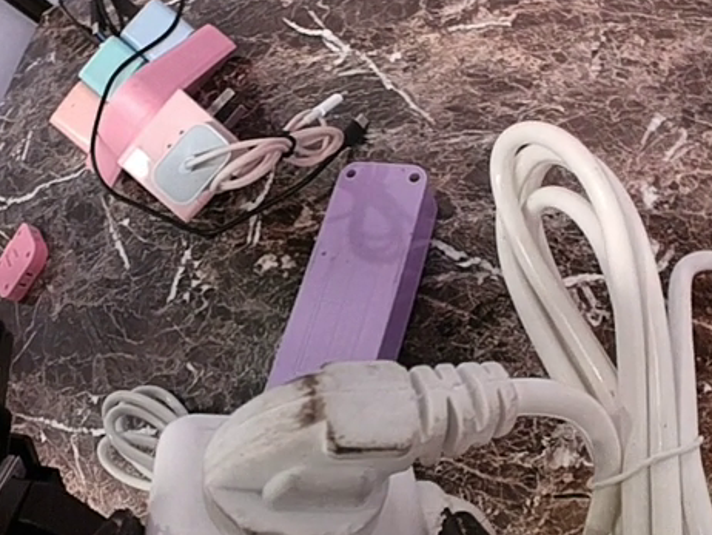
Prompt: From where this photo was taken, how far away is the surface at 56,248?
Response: 41.4 centimetres

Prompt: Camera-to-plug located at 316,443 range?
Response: 7.4 centimetres

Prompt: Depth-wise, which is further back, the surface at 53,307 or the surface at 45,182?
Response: the surface at 45,182

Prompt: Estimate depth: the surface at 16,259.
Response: 41.2 centimetres

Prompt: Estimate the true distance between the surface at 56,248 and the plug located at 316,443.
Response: 42.9 centimetres

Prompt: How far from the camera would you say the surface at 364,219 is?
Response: 26.4 centimetres

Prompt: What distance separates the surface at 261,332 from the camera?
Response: 30.8 centimetres

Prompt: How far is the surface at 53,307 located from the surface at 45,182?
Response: 14.5 centimetres

